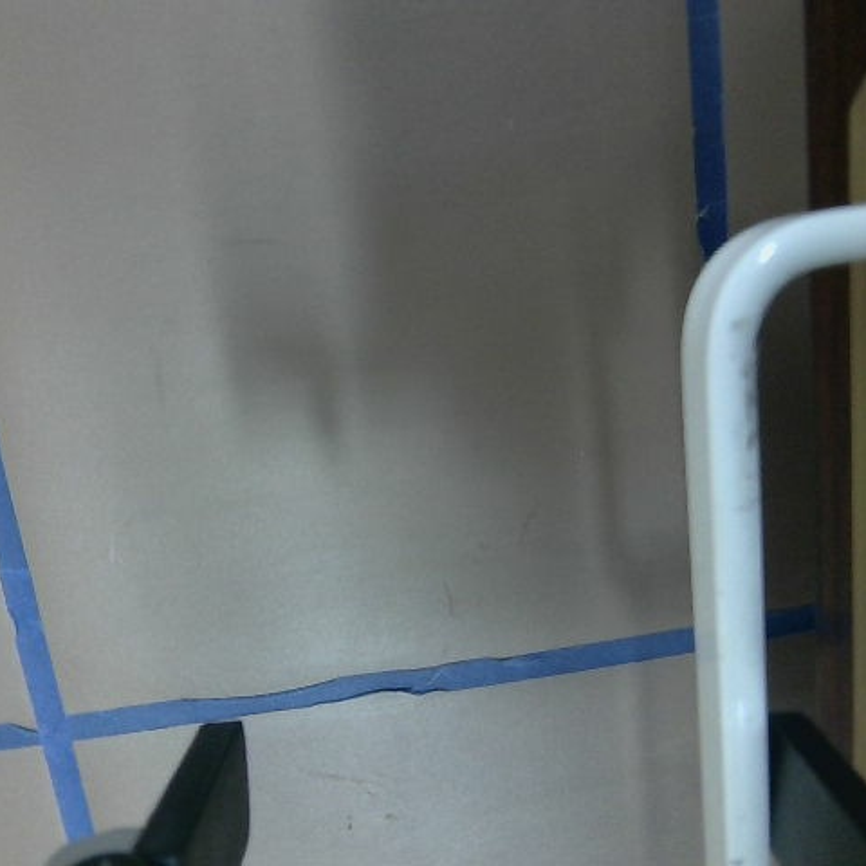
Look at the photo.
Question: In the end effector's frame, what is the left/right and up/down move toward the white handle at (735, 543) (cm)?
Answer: right by 4.1cm / up by 4.0cm

